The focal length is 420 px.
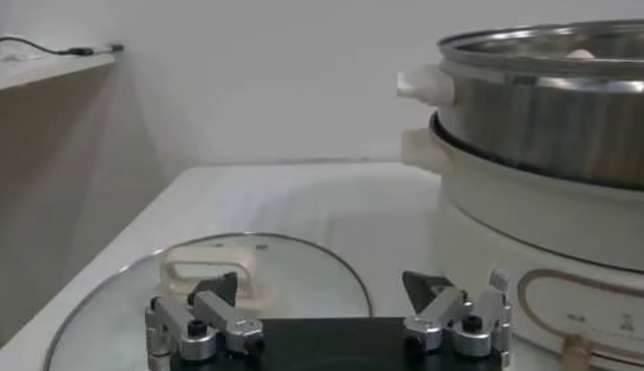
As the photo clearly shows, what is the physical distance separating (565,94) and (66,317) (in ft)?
1.49

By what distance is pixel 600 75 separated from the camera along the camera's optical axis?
23.2 centimetres

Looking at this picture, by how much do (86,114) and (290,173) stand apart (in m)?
0.40

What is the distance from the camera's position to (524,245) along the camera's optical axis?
0.30 m

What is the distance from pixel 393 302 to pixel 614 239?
18.7 cm

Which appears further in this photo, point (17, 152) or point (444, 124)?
point (17, 152)

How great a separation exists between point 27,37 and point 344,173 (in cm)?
60.9

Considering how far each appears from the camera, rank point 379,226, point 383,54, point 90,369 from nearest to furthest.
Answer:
point 90,369 → point 379,226 → point 383,54

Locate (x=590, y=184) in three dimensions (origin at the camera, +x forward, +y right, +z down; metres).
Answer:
(0.252, 0.158, 0.000)

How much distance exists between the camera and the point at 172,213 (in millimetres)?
578

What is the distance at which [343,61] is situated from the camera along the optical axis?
0.66 metres

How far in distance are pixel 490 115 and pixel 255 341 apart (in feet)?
0.74

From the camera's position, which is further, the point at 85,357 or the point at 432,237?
the point at 432,237

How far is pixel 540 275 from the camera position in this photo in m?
0.30

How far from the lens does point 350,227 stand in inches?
20.44

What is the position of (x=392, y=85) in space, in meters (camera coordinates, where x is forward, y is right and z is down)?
(0.672, 0.112, -0.161)

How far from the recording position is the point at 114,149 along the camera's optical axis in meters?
0.76

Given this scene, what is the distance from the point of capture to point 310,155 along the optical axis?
732mm

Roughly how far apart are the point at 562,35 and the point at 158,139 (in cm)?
63.6

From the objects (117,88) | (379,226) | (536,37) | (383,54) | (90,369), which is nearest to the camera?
(90,369)

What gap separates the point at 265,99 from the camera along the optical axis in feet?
2.30

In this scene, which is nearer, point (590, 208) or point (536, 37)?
point (590, 208)

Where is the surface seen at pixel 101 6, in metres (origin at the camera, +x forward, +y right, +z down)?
(0.666, -0.370, -0.298)
